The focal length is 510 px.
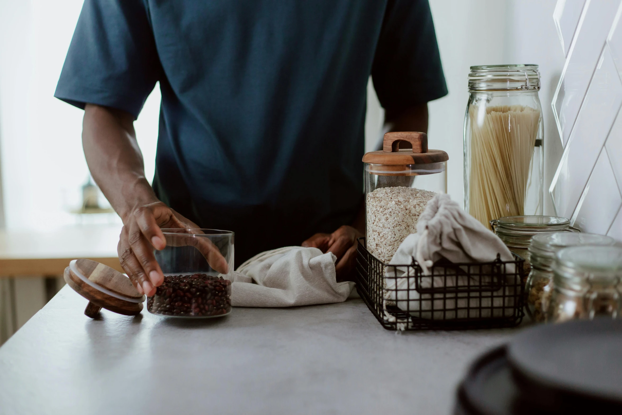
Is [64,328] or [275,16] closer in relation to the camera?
[64,328]

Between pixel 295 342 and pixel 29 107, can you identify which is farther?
pixel 29 107

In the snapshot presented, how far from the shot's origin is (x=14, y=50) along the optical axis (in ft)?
7.27

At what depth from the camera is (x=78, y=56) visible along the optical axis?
996mm

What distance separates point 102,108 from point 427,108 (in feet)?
2.31

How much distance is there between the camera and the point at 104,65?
3.25ft

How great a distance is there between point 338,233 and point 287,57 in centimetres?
38

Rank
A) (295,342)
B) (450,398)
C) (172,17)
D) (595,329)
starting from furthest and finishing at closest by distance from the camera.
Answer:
1. (172,17)
2. (295,342)
3. (450,398)
4. (595,329)

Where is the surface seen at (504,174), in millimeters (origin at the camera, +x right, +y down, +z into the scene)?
(274, -47, 723)

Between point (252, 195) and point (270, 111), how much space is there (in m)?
0.17

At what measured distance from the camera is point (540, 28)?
82 centimetres

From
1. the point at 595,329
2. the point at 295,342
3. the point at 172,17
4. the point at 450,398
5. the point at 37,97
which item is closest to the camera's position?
the point at 595,329

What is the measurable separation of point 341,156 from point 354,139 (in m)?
0.06

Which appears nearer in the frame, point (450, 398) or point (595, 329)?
point (595, 329)

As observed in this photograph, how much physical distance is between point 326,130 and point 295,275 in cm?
45

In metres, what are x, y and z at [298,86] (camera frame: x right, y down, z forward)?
(-0.02, -0.24, 1.01)

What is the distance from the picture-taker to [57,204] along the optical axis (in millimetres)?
2375

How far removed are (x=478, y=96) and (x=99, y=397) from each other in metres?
0.62

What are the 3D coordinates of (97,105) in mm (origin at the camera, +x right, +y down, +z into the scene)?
(-421, -201, 1005)

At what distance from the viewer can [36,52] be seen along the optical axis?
223cm

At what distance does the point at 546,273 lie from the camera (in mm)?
533

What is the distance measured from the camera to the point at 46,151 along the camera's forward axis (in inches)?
90.7

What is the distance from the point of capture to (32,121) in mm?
2270
